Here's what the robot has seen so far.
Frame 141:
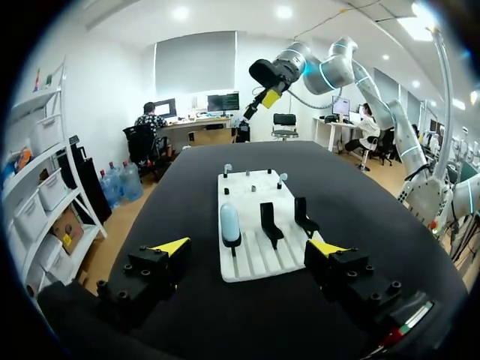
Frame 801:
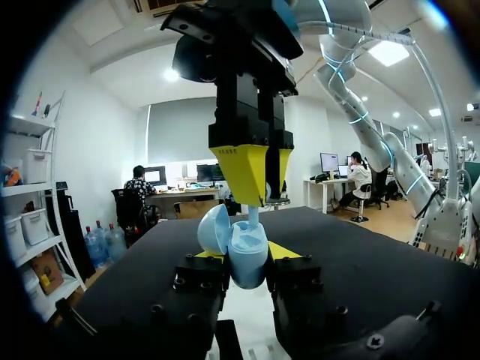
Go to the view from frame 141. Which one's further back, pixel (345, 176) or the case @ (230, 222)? pixel (345, 176)
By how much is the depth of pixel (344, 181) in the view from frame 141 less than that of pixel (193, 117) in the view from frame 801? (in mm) 2307
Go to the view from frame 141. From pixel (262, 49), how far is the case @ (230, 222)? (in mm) 3195
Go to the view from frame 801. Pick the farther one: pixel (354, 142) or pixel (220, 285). pixel (354, 142)
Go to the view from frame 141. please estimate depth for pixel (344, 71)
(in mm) 305
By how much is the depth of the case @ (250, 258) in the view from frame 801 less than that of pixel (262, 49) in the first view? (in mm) 2059
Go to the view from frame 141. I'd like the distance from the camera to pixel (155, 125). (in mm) 1841
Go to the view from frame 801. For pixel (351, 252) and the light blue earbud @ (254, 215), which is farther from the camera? pixel (351, 252)
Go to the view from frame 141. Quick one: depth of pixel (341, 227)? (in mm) 245
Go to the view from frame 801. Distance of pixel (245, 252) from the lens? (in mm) 86
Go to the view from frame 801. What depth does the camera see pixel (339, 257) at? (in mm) 260
